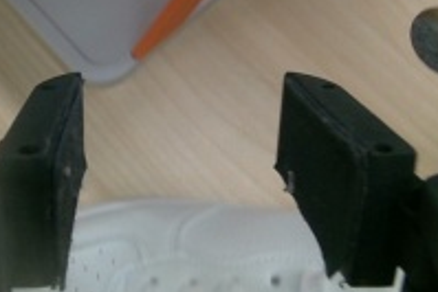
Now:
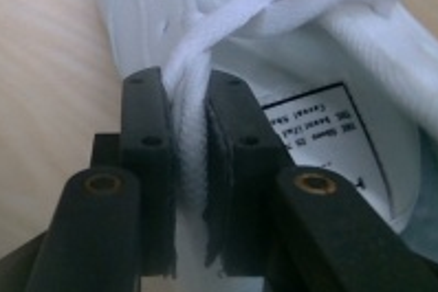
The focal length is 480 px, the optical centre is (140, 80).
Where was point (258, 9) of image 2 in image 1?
out of view
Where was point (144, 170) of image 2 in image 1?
on the gripper
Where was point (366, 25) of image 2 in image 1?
out of view
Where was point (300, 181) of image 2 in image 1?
on the gripper
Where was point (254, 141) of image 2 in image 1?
on the gripper
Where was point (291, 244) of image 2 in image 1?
on the gripper
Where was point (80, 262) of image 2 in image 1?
on the gripper
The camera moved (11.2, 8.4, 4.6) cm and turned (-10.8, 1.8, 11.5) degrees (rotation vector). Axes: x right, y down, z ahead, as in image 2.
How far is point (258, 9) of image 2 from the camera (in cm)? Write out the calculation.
In image 1: out of view, so can't triangulate
Estimated depth ≈ 12.5 cm
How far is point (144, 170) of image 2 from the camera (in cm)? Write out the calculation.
In image 1: it moves with the camera, so can't triangulate
Estimated depth ≈ 7.8 cm
